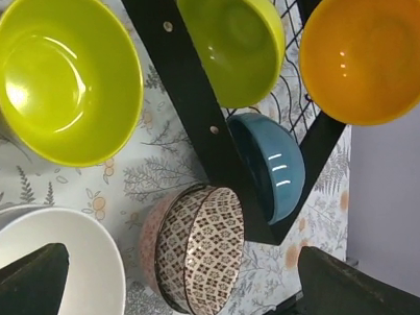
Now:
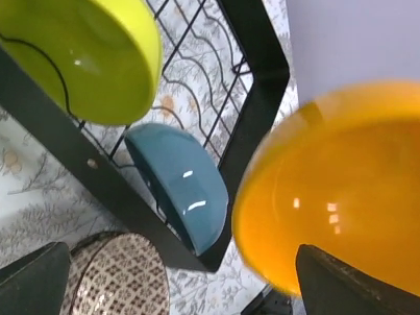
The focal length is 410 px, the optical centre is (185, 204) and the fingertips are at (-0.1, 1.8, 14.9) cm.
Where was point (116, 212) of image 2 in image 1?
[215, 176]
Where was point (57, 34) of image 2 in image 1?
[204, 33]
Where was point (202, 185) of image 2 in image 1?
[289, 166]
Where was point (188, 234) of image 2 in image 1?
[272, 201]
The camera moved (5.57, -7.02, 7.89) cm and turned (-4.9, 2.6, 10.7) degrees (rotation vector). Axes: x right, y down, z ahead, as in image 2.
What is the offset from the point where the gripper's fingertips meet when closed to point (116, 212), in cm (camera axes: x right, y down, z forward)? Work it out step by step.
Match in image 1: (215, 176)
Lens distortion: small
Without the rotation = (215, 176) rotated by (4.9, -2.6, -10.7) degrees = (188, 137)
Disparity in y = 137 - 212 = -75 px
Pixels from centre = 137 - 204 = -67 px
Depth = (focal length * move down - pixels from centre * move ahead) / disparity = (410 * (-7.02) - (-67) * 7.89) / (-75) = (-2878.2 - (-528.63)) / (-75) = -2349.57 / (-75) = 31.3 cm
Right of the camera = (x - centre x) * depth / focal length = (116 - 185) * 31.3 / 410 = -5.3 cm
Down from the camera = (y - centre y) * depth / focal length = (212 - 204) * 31.3 / 410 = 0.6 cm
From the fingertips = (right, down, depth) - fingertips = (-5.3, 0.6, 31.3) - (-0.1, 1.8, 14.9) = (-5.2, -1.2, 16.4) cm
Between the fingers? no
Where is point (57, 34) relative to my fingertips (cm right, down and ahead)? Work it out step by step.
Match in image 1: (204, 33)
Lens distortion: small
Without the rotation = (204, 33) rotated by (4.9, -2.6, -10.7) degrees = (149, -9)
Disparity in x = 149 - 57 = 92 px
Pixels from centre = 149 - 185 = -36 px
Depth = (focal length * move right - pixels from centre * move ahead) / disparity = (410 * 5.57 - (-36) * 7.89) / 92 = (2283.7 - (-284.04)) / 92 = 2567.74 / 92 = 27.9 cm
Right of the camera = (x - centre x) * depth / focal length = (57 - 185) * 27.9 / 410 = -8.7 cm
Down from the camera = (y - centre y) * depth / focal length = (34 - 204) * 27.9 / 410 = -11.6 cm
From the fingertips = (right, down, depth) - fingertips = (-8.7, -11.6, 27.9) - (-0.1, 1.8, 14.9) = (-8.6, -13.4, 13.0) cm
Between the fingers? no
